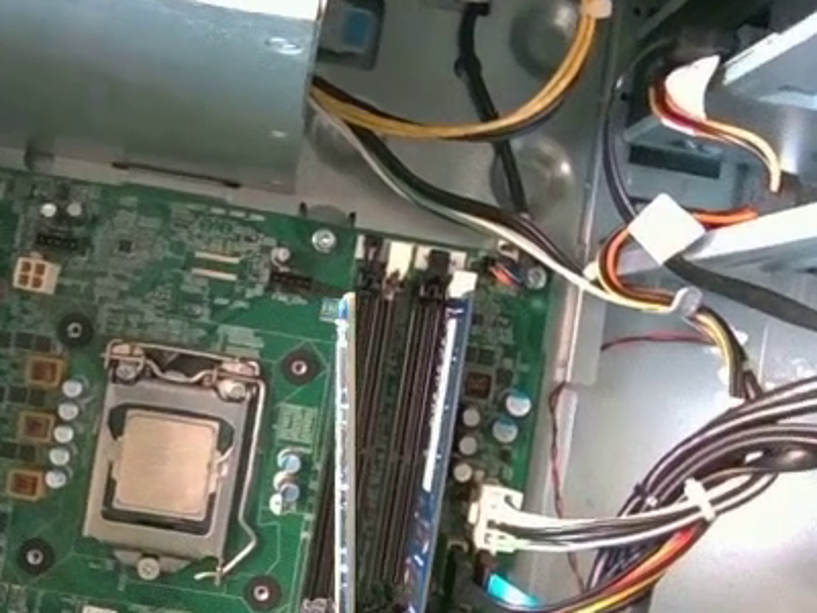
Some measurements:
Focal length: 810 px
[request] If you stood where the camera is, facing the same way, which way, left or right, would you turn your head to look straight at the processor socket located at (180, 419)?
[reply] left
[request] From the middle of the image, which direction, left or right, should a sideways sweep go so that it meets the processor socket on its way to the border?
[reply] left
